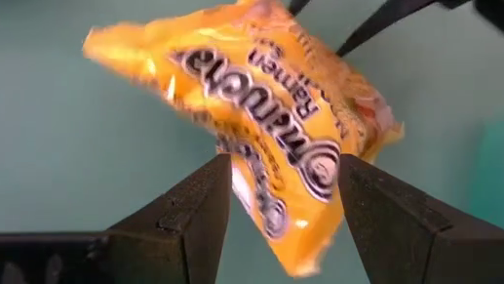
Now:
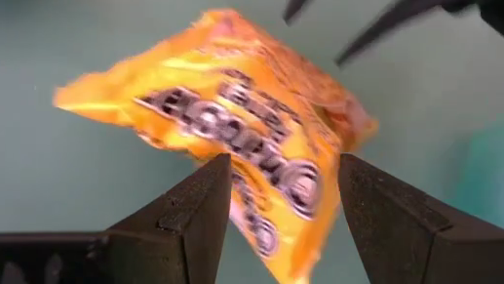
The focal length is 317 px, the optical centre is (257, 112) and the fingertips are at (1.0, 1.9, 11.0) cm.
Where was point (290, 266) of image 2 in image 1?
[299, 251]
